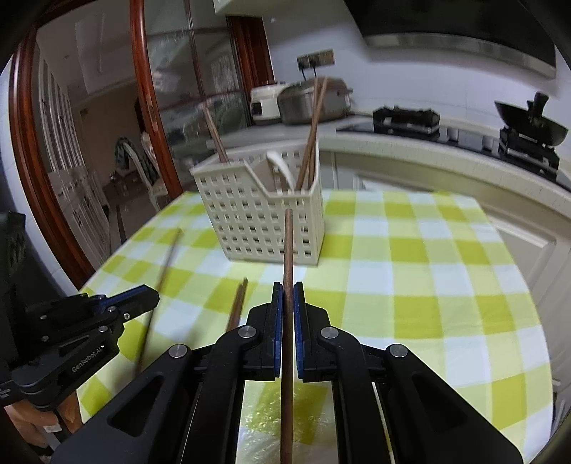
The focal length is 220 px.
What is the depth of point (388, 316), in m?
0.207
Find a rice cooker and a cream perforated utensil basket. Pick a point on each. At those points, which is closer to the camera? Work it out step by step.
Rice cooker: at (264, 110), depth ≈ 100.9 cm
Cream perforated utensil basket: at (244, 193), depth ≈ 24.8 cm
Compare the depths: 24.8 < 100.9
Closer to the camera: cream perforated utensil basket
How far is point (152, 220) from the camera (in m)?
0.531
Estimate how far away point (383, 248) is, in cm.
29.6
